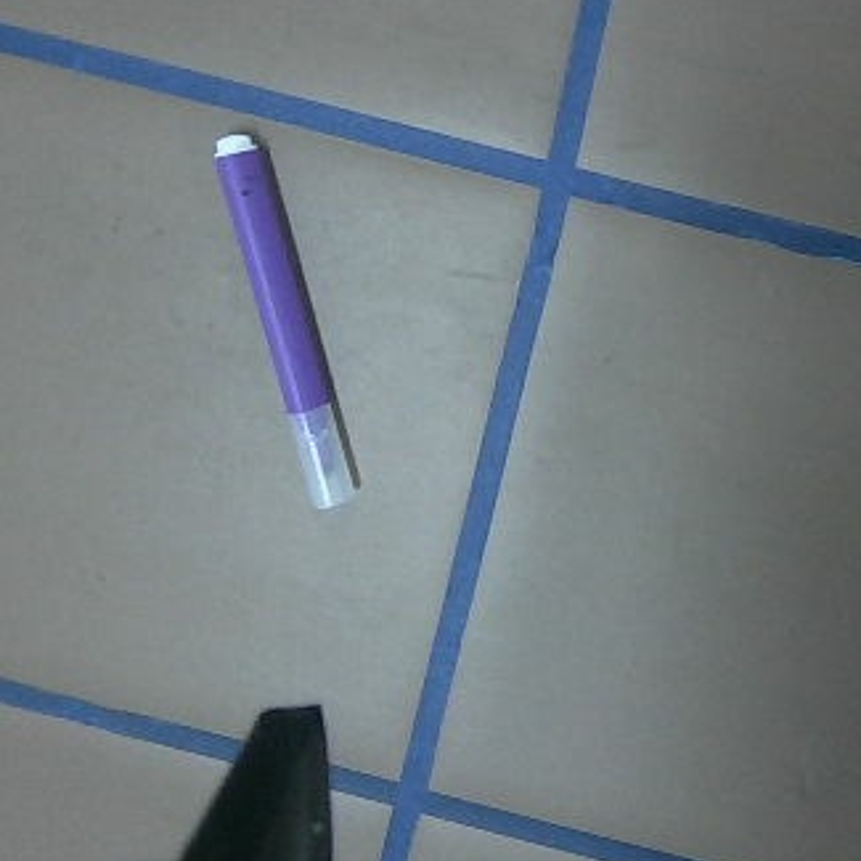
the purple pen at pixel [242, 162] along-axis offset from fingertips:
266 millimeters.
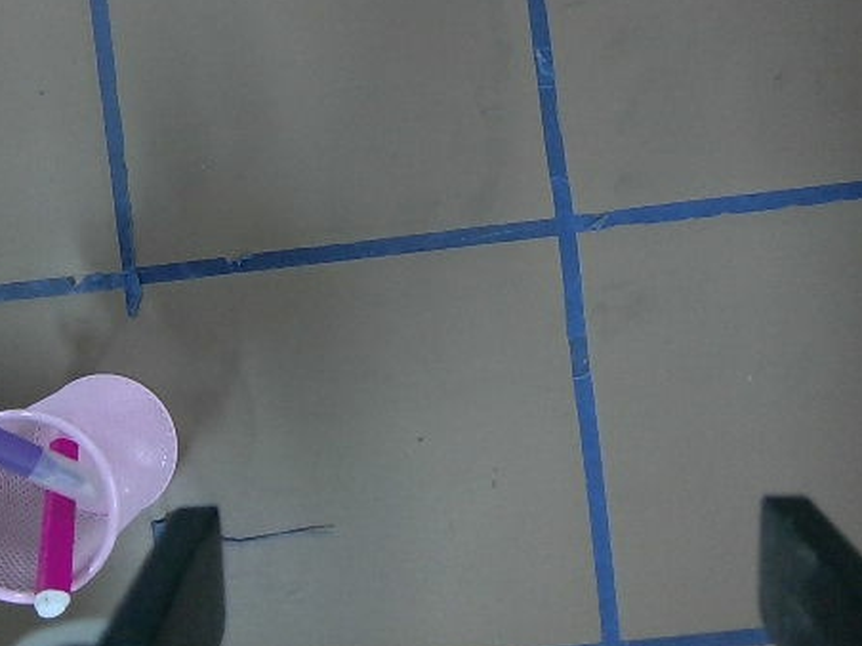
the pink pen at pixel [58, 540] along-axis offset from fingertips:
245 millimeters.
